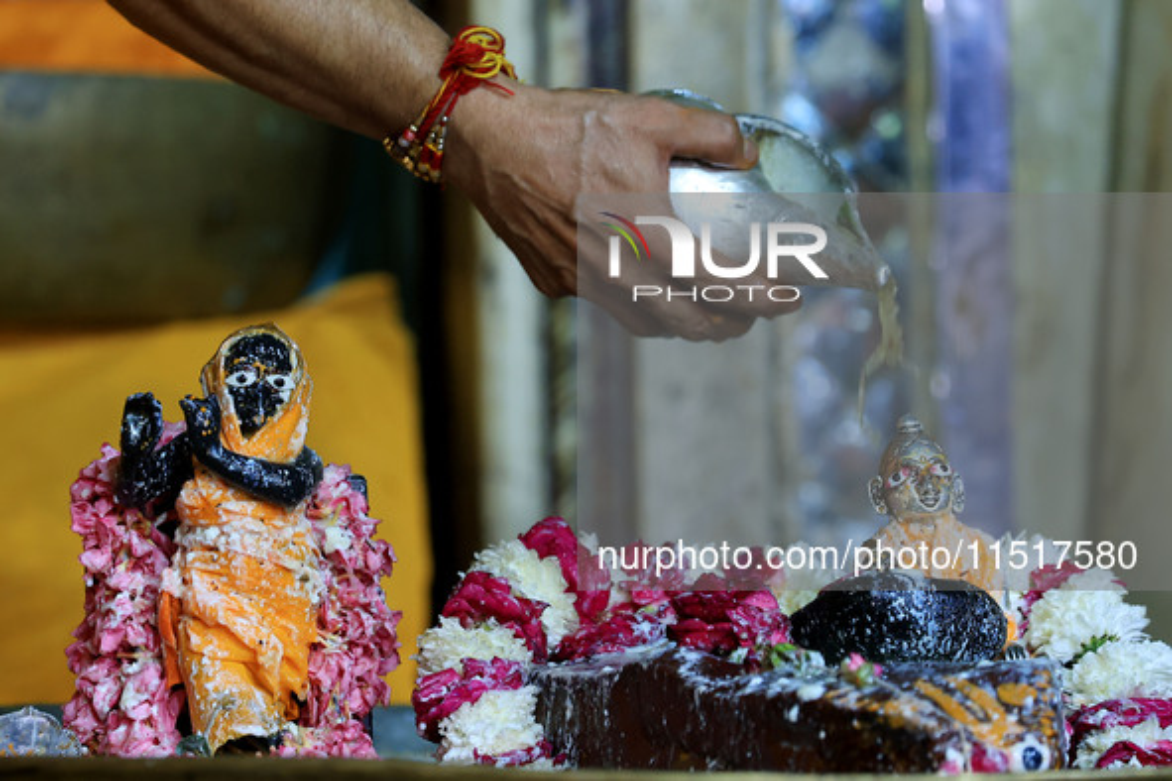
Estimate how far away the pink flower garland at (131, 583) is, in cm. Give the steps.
Endpoints: (65, 652), (398, 650)
True size ≈ 12.2 cm
Size in the image = √((398 − 65)² + (652 − 650)²) = 333 px
Focal length ≈ 3930 px
Distance = focal length × true size ÷ size in the image = 3930 × 12.2 ÷ 333 = 144.0 cm
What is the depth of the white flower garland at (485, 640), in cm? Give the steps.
Endpoints: (514, 538), (475, 762)
True size ≈ 8.3 cm
Size in the image = √((514 − 475)² + (762 − 538)²) = 227 px
Distance = focal length × true size ÷ size in the image = 3930 × 8.3 ÷ 227 = 143.7 cm
